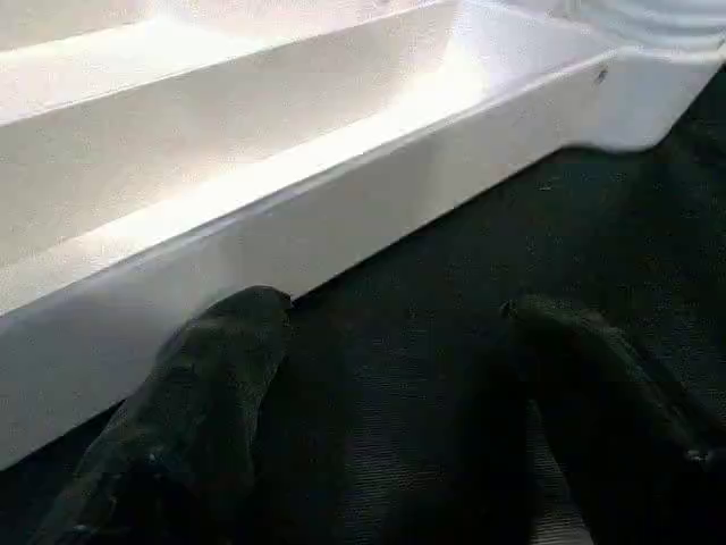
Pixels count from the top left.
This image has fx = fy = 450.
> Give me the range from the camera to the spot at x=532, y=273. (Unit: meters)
Looks like 0.142 m.
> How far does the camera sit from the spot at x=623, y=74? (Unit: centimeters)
Maybe 16.2 cm.
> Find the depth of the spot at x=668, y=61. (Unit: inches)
Close to 6.2 in.
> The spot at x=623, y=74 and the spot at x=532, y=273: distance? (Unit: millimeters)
roughly 86 mm
